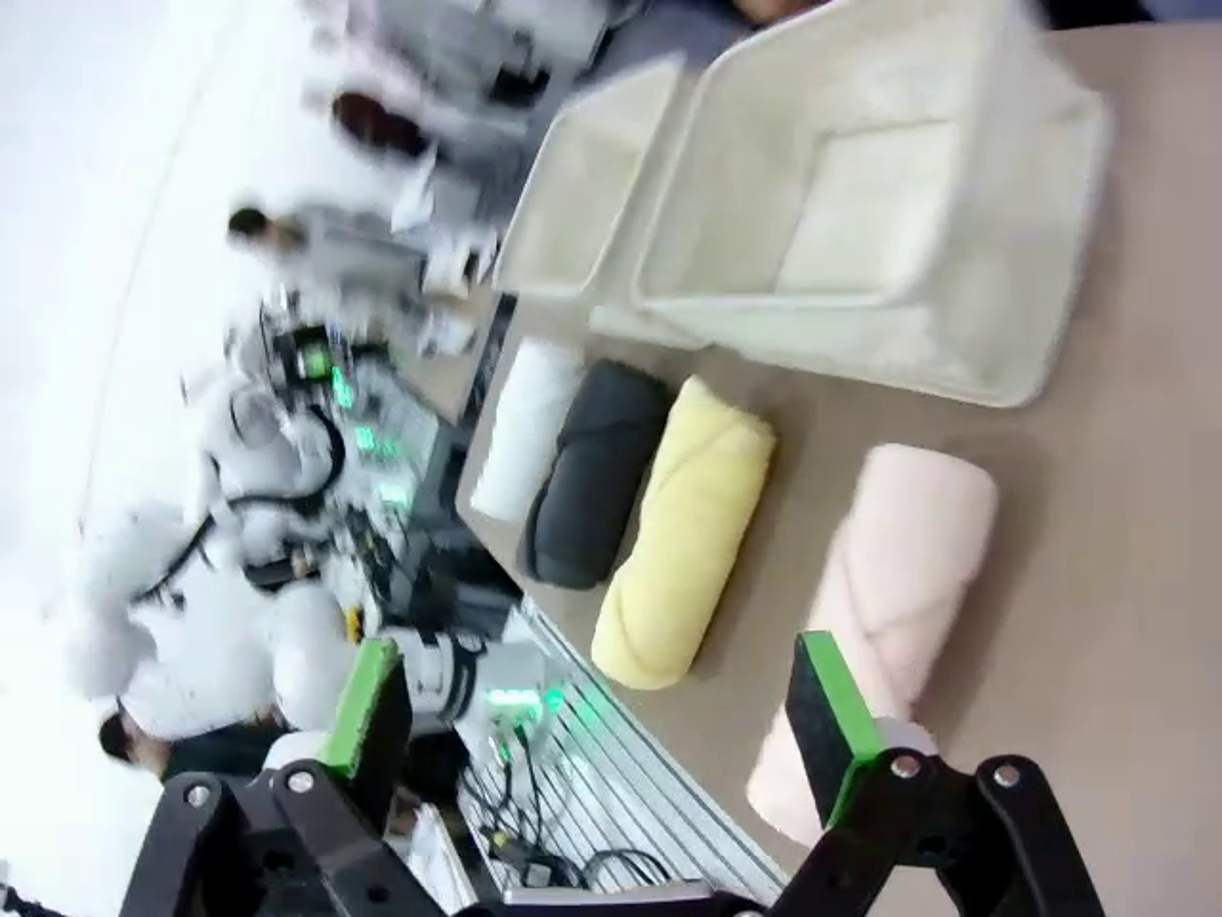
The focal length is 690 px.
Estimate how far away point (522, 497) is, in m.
0.79
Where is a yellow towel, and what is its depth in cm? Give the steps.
Pixel: (711, 467)
Edge pixels: (633, 686), (731, 407)
Apparent size = sqrt((731 - 633)^2 + (686 - 407)^2) = 296 px
Physical size ≈ 21.4 cm
Distance from the camera = focal length * physical size / apparent size = 690 * 21.4 / 296 = 49.9 cm
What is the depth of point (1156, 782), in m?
0.22
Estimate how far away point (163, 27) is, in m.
3.28
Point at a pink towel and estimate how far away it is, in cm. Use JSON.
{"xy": [905, 553], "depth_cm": 31.5}
